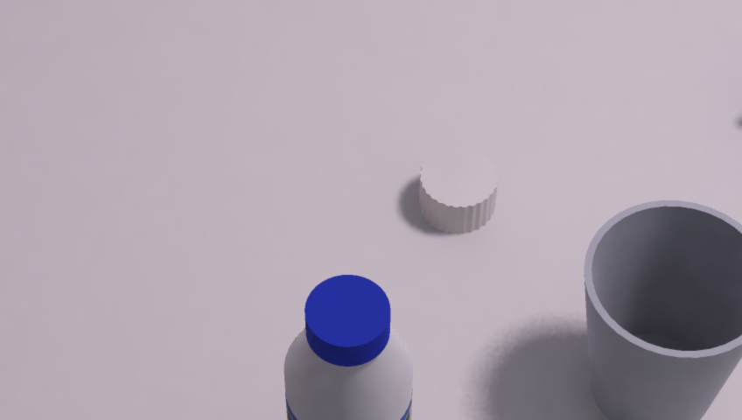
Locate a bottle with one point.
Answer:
[348,357]

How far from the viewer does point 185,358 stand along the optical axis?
28.47 inches

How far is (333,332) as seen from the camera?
581 mm

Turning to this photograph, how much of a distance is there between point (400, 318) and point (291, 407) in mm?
127

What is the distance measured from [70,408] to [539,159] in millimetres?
245

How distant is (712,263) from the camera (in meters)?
0.68

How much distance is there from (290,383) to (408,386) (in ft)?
0.14

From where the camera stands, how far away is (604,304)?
69.5 cm

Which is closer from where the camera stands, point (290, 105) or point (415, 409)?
point (415, 409)

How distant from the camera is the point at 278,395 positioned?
712 millimetres

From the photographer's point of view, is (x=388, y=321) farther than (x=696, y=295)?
No

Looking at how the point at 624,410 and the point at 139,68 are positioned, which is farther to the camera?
the point at 139,68

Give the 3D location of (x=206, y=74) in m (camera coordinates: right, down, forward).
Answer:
(-0.080, -0.066, 0.819)

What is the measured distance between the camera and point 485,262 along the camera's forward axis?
753 millimetres

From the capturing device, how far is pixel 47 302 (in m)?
0.74

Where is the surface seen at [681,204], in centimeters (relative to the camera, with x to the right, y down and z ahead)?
(12.3, -0.2, 67.1)

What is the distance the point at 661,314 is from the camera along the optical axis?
0.72 metres

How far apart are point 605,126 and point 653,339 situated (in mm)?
122
